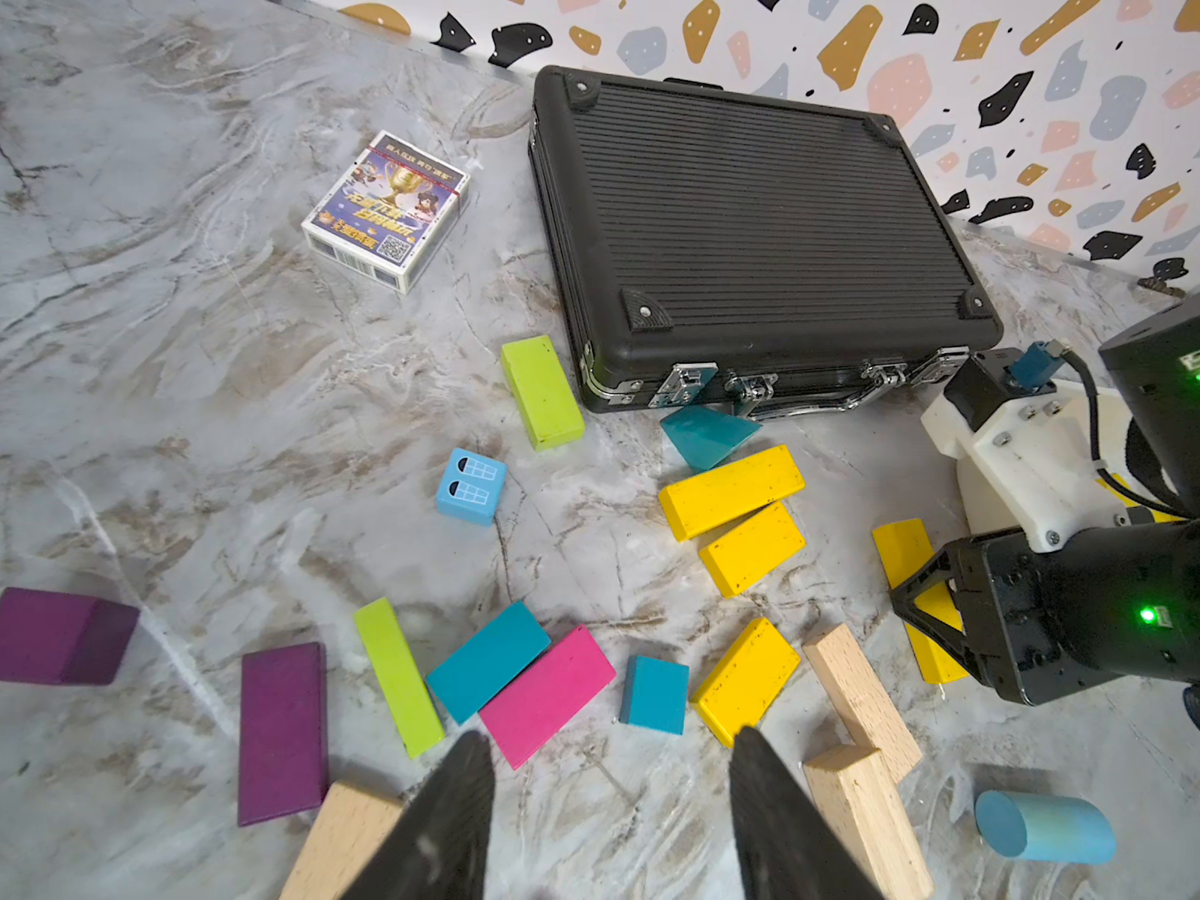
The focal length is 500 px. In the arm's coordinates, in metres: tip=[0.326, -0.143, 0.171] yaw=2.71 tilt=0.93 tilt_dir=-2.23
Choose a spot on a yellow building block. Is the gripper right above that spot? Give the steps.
Yellow building block: at (734, 698)
Going straight down, the gripper lands at: (516, 731)
Offset right in the picture ≈ 0.109 m
Offset up in the picture ≈ 0.013 m
Picture right, in the arm's axes = (cos(yaw), sin(yaw)) = (cos(2.71), sin(2.71)) = (-0.908, 0.418)
Picture up, in the arm's axes = (-sin(yaw), cos(yaw)) = (-0.418, -0.908)
Move = offset right × picture right + offset up × picture up = 0.109 × (-0.908, 0.418) + 0.013 × (-0.418, -0.908) = (-0.104, 0.034) m
Goal = tip + move = (0.326, -0.143) + (-0.104, 0.034) = (0.222, -0.109) m
Length of the move = √((-0.104)² + 0.034²) = 0.109 m
Lined up (within 0.02 m)? 0.109 ≥ 0.02, so no
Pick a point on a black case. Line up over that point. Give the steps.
Black case: at (769, 279)
Going straight down, the gripper lands at: (516, 731)
Offset right in the picture ≈ 0.125 m
Offset up in the picture ≈ 0.227 m
Picture right, in the arm's axes = (cos(yaw), sin(yaw)) = (cos(2.71), sin(2.71)) = (-0.908, 0.418)
Picture up, in the arm's axes = (-sin(yaw), cos(yaw)) = (-0.418, -0.908)
Move = offset right × picture right + offset up × picture up = 0.125 × (-0.908, 0.418) + 0.227 × (-0.418, -0.908) = (-0.208, -0.154) m
Goal = tip + move = (0.326, -0.143) + (-0.208, -0.154) = (0.118, -0.297) m
Length of the move = √((-0.208)² + (-0.154)²) = 0.259 m
Already lined up (within 0.02 m)? 0.259 ≥ 0.02, so no
